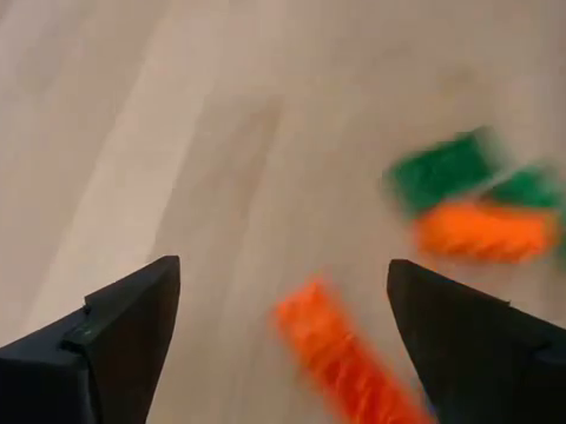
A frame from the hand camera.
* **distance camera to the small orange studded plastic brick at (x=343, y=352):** 7 inches.
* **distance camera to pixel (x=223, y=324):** 8 inches.
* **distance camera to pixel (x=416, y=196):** 9 inches.
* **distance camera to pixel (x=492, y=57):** 12 inches.
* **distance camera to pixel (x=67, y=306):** 7 inches.
